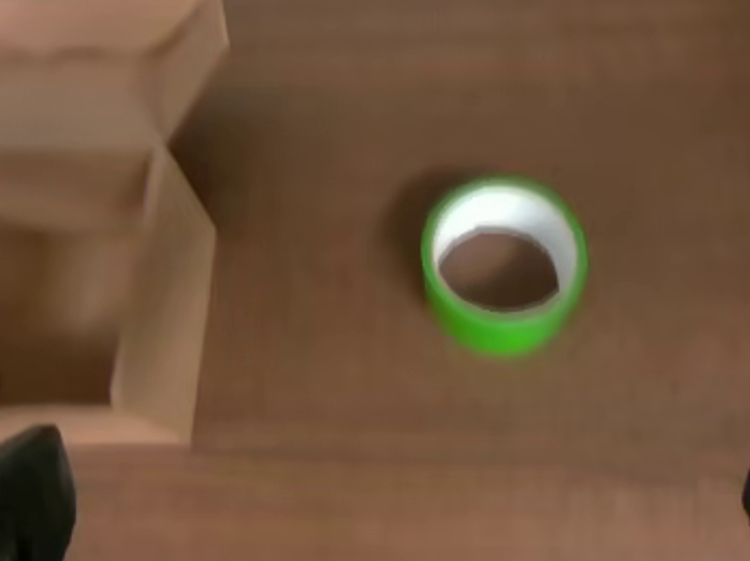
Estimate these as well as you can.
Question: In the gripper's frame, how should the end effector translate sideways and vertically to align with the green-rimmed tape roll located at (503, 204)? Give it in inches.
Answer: 2.0 inches to the right / 4.0 inches down

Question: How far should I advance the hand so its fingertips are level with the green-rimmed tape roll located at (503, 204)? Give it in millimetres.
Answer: 307 millimetres

